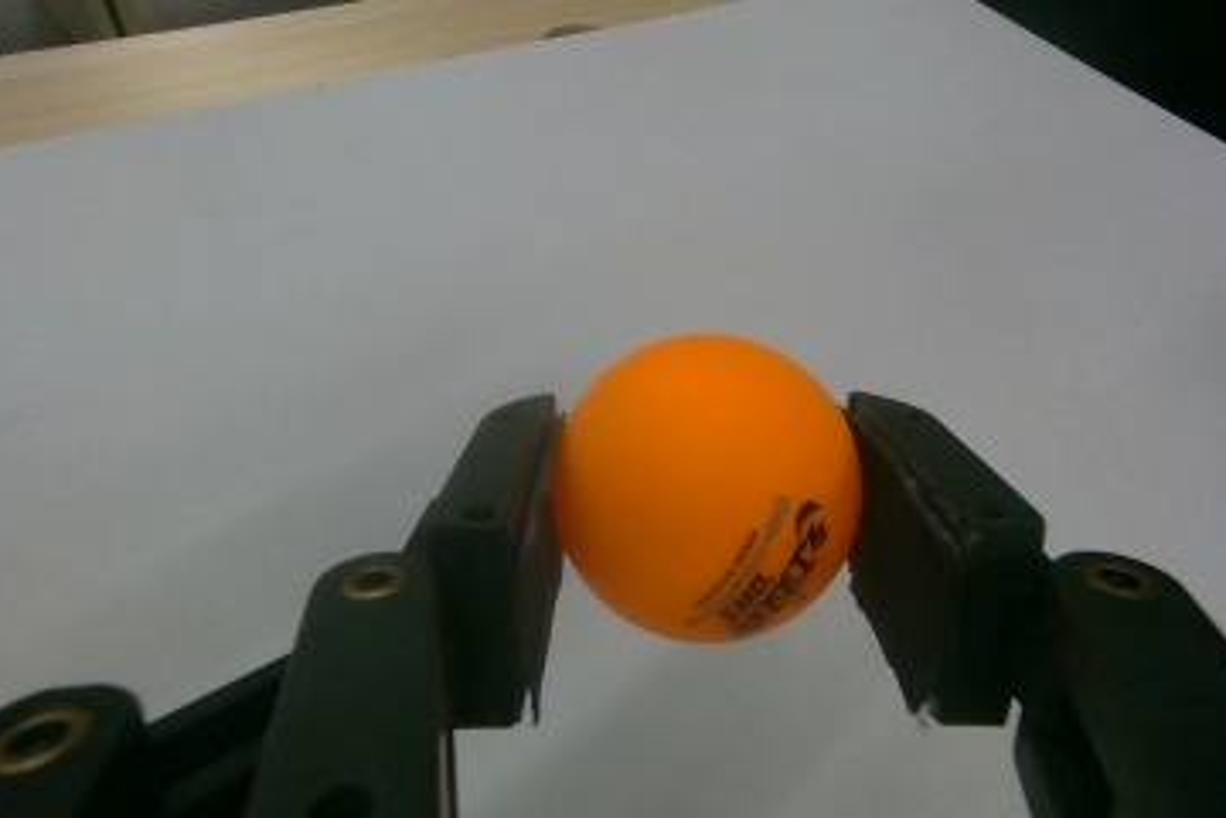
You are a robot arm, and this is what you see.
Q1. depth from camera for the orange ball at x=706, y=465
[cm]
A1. It's about 6.9 cm away.

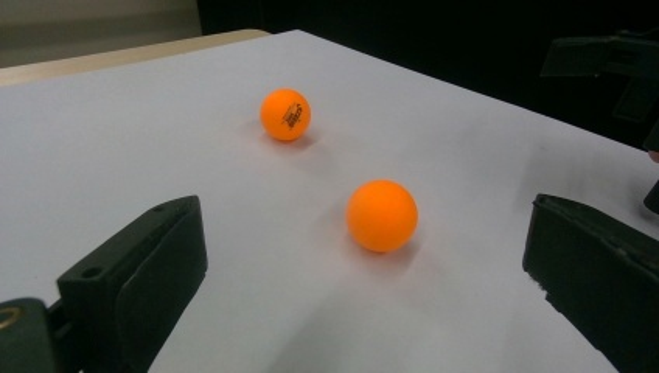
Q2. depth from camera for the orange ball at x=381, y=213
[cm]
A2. It's about 17.3 cm away.

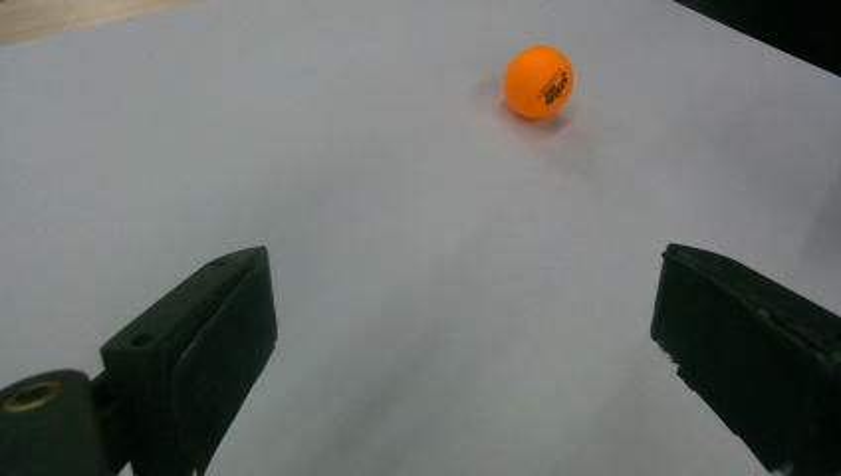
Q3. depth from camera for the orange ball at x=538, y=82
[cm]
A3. It's about 23.5 cm away.

